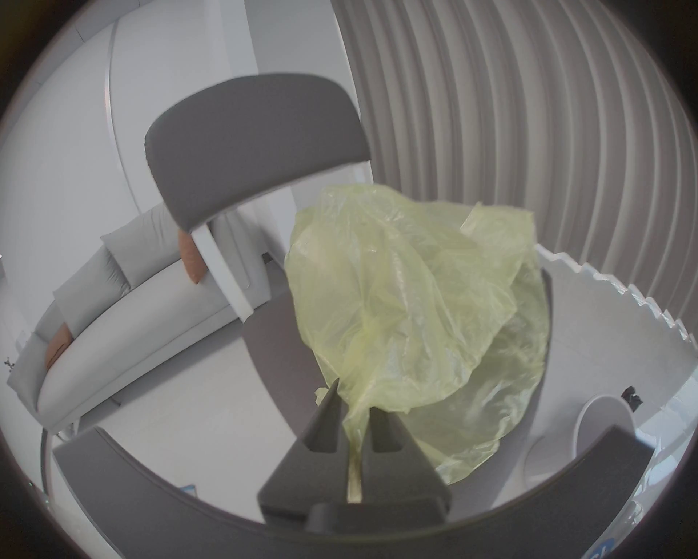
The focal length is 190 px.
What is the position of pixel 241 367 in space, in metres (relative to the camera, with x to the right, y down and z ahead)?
(-0.483, 0.389, 0.721)

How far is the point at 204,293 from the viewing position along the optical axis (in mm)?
691

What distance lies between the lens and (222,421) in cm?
52.2

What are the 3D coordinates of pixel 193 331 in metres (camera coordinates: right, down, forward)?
(-0.754, 0.249, 0.726)

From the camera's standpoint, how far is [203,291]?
2.254ft

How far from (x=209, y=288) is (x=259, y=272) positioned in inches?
9.23

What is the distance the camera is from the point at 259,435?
477 millimetres

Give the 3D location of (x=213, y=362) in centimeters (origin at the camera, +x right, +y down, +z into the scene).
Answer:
(-68.9, 41.5, 76.8)

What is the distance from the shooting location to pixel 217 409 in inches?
22.29

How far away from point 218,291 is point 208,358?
0.40 meters

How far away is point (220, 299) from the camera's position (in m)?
0.74

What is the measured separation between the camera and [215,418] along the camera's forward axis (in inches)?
21.03

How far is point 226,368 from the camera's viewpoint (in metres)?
0.73

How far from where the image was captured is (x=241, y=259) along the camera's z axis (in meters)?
0.75
